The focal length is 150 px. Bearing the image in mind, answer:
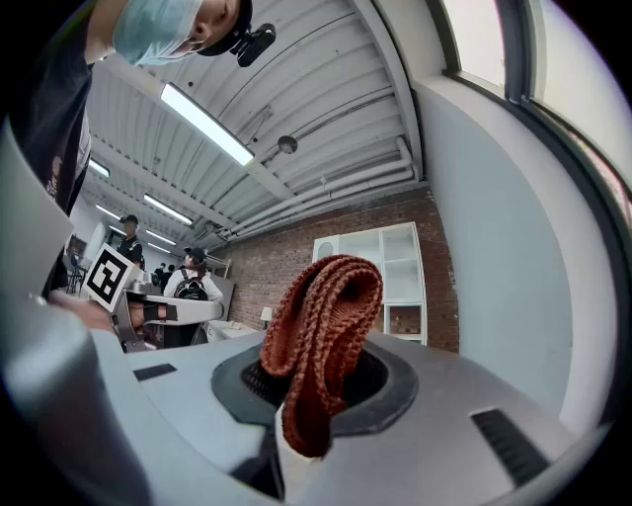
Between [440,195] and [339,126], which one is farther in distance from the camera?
[339,126]

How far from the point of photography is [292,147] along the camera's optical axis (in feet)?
4.142

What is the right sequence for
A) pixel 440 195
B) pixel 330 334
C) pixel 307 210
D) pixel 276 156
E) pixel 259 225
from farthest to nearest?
pixel 259 225 → pixel 307 210 → pixel 276 156 → pixel 440 195 → pixel 330 334

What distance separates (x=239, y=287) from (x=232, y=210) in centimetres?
168.5

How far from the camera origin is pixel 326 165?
1893 mm

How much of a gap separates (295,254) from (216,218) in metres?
2.418

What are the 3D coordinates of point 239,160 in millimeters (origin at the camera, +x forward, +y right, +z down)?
(1465, -898, -1042)

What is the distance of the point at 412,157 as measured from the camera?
1.369m

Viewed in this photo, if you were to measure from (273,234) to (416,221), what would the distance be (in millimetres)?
2378

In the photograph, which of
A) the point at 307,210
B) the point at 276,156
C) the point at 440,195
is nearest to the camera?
the point at 440,195

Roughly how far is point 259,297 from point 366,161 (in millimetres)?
2631

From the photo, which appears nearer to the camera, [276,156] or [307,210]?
[276,156]

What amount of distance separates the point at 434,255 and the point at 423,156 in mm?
1183

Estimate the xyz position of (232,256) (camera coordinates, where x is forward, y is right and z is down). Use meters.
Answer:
(3.477, -2.132, 0.152)

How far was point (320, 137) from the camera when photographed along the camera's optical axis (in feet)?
5.047

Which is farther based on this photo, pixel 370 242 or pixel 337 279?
pixel 370 242

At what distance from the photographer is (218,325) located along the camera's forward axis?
70.33 inches

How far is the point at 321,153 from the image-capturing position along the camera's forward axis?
1.739 m

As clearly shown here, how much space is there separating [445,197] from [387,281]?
952mm

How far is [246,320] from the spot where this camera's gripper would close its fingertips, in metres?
2.818

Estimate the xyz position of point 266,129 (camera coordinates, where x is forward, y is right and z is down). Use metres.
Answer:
(1.451, -0.609, -1.443)

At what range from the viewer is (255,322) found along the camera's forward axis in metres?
2.203

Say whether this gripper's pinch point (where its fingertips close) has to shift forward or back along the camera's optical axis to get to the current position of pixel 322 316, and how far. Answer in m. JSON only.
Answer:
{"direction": "back", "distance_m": 0.046}

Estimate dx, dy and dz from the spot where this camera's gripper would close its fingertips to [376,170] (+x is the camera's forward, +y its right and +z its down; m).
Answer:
(1.300, 0.637, -0.898)

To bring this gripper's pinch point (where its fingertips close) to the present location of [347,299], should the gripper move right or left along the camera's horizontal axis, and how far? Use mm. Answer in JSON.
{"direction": "right", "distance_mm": 22}

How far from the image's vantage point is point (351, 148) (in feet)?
5.323

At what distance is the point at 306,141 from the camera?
159.9 cm
